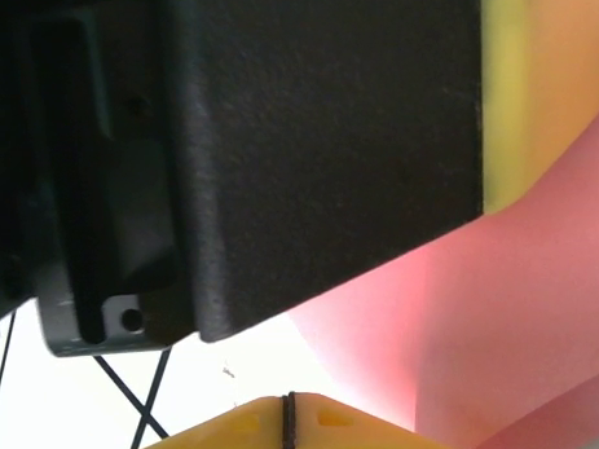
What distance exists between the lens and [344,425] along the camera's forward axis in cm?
7.7

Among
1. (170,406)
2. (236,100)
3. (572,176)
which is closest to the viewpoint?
(236,100)

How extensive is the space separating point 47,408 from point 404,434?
191 mm

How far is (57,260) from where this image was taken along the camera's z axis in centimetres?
6.0

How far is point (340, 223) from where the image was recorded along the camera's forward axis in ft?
0.186

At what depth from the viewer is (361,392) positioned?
11.9cm

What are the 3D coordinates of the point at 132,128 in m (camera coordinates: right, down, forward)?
(-0.019, -0.011, 0.058)

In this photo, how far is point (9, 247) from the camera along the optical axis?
5.9 centimetres

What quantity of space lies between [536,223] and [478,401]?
1.46 inches

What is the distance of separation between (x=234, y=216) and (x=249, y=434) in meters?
0.037

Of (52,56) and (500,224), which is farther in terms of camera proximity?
(500,224)

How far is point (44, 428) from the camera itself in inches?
8.37

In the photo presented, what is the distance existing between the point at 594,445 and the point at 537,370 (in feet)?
0.049

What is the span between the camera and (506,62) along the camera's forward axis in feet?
0.183

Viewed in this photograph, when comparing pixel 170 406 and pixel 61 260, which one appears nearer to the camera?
pixel 61 260

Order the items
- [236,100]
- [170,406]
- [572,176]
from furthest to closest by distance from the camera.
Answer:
[170,406] → [572,176] → [236,100]

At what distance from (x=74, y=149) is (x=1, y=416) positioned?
237 mm

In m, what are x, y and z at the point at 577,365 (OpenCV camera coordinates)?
(0.050, 0.025, 0.092)

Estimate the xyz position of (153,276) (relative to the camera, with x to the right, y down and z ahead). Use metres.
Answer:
(-0.019, 0.007, 0.064)

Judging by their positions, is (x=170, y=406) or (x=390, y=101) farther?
(x=170, y=406)

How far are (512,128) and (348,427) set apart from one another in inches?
1.87

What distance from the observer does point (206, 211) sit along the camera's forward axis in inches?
2.15

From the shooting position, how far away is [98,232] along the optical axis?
6.3 centimetres
